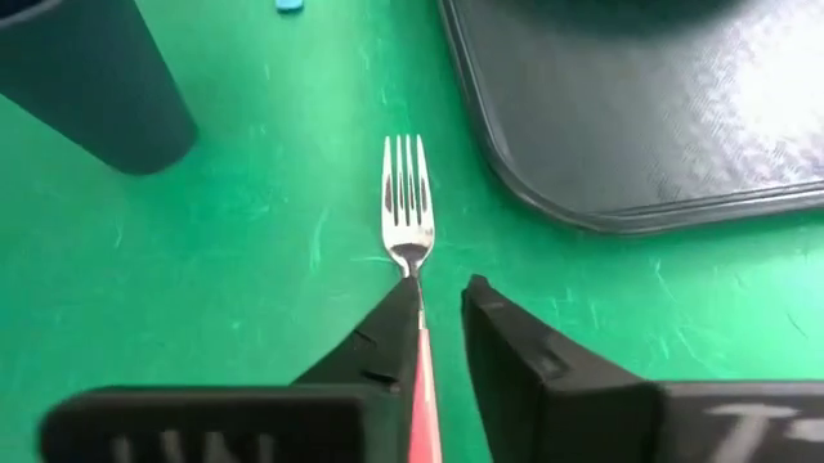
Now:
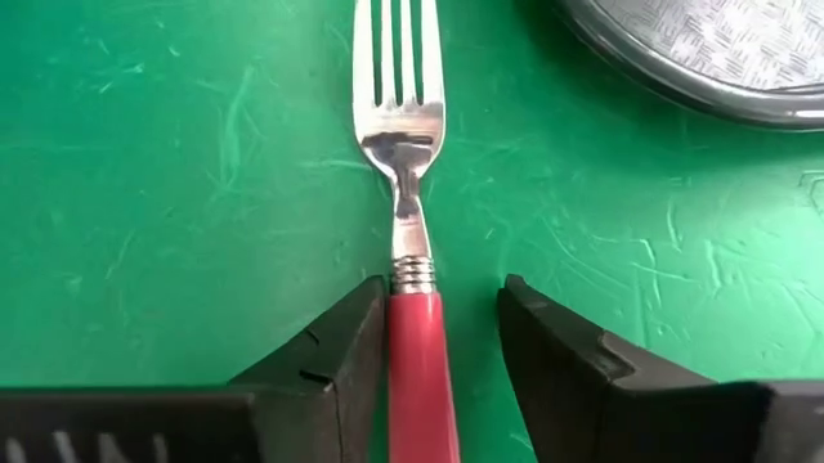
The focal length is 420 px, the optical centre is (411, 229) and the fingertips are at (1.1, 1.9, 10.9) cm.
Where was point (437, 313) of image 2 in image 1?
[426, 344]
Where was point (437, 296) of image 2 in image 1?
[428, 332]
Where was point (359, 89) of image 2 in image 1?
[385, 214]
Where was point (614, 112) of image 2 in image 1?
[535, 227]
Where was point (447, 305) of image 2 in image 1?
[433, 342]
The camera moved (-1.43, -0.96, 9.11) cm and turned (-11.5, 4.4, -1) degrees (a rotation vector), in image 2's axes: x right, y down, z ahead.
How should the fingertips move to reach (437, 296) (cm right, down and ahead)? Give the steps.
Match in image 1: (428, 332)
Lens distortion: small
Without the rotation = (428, 332) rotated by (11.5, -4.4, 1) degrees = (395, 246)
Parallax in y = 246 - 296 = -50 px
Pixels from centre = 246 - 229 = 17 px
Depth = (focal length × move down - pixels from centre × move ahead) / parallax = (420 × (-0.96) - 17 × 9.11) / (-50) = (-403.2 - 154.87) / (-50) = -558.07 / (-50) = 11.2 cm
Right of the camera = (x - centre x) × depth / focal length = (437 - 411) × 11.2 / 420 = 0.7 cm
Down from the camera = (y - centre y) × depth / focal length = (296 - 229) × 11.2 / 420 = 1.8 cm
Offset = (right, down, depth) - fingertips = (0.7, 1.8, 11.2) - (1.1, 1.9, 10.9) = (-0.4, -0.1, 0.3) cm
Between the fingers? yes
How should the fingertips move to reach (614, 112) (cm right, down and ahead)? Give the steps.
Match in image 1: (535, 227)
Lens distortion: small
Without the rotation = (535, 227) rotated by (11.5, -4.4, 1) degrees = (503, 144)
Parallax in x = 503 - 614 = -111 px
Pixels from centre = 503 - 411 = 92 px
Depth = (focal length × move right - pixels from centre × move ahead) / parallax = (420 × (-1.43) - 92 × 9.11) / (-111) = (-600.6 - 838.12) / (-111) = -1438.72 / (-111) = 13.0 cm
Right of the camera = (x - centre x) × depth / focal length = (614 - 411) × 13.0 / 420 = 6.3 cm
Down from the camera = (y - centre y) × depth / focal length = (112 - 229) × 13.0 / 420 = -3.6 cm
Offset = (right, down, depth) - fingertips = (6.3, -3.6, 13.0) - (1.1, 1.9, 10.9) = (5.2, -5.5, 2.1) cm
Between the fingers? no
